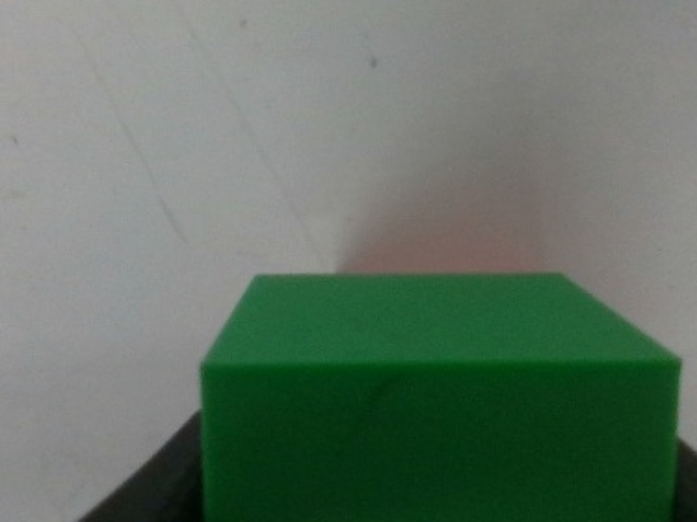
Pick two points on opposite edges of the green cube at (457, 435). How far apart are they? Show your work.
Real size ≈ 5.6 cm
Edges: (201, 435), (675, 435)
Size in pixels = 675 − 201 = 474 px
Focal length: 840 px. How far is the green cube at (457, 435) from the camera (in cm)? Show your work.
Distance from the camera = focal length × real size ÷ size in pixels = 840 × 5.6 ÷ 474 = 9.9 cm
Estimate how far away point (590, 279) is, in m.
0.196
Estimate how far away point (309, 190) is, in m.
0.192
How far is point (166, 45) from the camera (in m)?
0.187
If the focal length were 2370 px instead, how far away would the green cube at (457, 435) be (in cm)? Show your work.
Distance from the camera = focal length × real size ÷ size in pixels = 2370 × 5.6 ÷ 474 = 28.0 cm
